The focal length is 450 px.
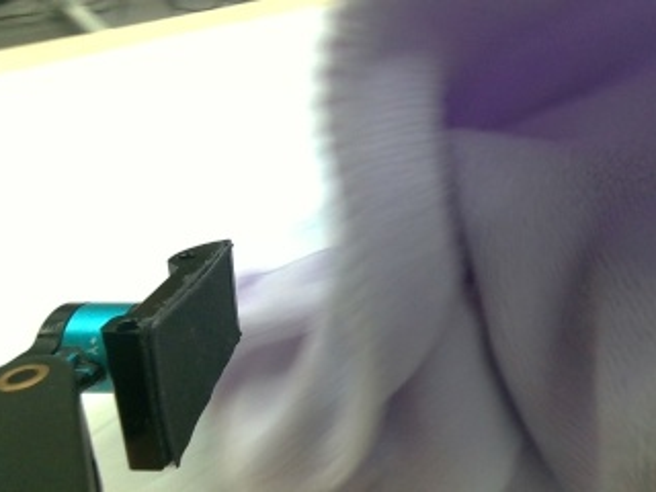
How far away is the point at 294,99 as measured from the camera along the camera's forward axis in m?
0.288

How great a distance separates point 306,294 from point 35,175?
0.144 m

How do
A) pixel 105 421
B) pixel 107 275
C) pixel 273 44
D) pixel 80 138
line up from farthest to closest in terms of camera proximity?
pixel 273 44
pixel 80 138
pixel 107 275
pixel 105 421

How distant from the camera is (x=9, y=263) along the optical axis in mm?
184

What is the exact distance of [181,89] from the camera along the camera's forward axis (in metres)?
0.282

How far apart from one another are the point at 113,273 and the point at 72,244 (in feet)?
0.081

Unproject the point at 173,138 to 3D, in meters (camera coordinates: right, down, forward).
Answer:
(-0.084, -0.059, 0.248)

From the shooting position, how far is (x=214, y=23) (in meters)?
0.356

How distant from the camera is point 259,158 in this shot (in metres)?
0.243

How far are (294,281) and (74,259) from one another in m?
0.090

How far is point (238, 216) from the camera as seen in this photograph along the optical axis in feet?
0.700

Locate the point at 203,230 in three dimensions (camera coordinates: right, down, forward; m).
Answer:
(-0.055, -0.007, 0.204)

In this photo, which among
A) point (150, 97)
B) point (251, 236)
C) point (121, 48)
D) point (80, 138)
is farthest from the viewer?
point (121, 48)

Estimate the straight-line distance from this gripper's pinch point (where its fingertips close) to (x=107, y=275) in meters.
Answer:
0.127

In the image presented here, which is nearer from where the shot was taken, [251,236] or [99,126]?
[251,236]

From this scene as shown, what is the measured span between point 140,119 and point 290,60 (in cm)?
12.0

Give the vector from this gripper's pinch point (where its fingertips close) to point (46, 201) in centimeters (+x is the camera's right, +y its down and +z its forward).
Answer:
(-14.4, -2.7, 9.5)

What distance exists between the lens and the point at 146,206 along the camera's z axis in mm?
212

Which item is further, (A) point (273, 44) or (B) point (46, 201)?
(A) point (273, 44)

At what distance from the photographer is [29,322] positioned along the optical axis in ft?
0.550

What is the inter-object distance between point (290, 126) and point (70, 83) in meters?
0.134

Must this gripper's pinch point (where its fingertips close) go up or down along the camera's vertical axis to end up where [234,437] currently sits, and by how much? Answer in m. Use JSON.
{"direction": "down", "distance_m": 0.050}

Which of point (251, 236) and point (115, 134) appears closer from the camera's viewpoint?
point (251, 236)

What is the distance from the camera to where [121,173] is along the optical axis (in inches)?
8.86

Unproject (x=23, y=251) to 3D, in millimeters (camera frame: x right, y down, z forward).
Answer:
(-123, 2, 189)
